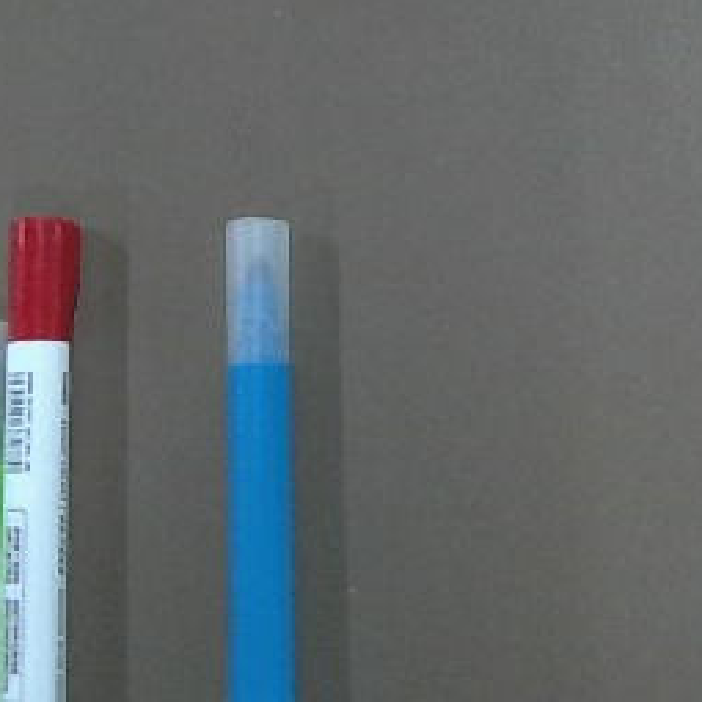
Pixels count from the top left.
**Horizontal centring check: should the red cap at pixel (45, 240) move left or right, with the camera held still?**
Right

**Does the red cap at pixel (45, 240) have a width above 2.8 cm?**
No

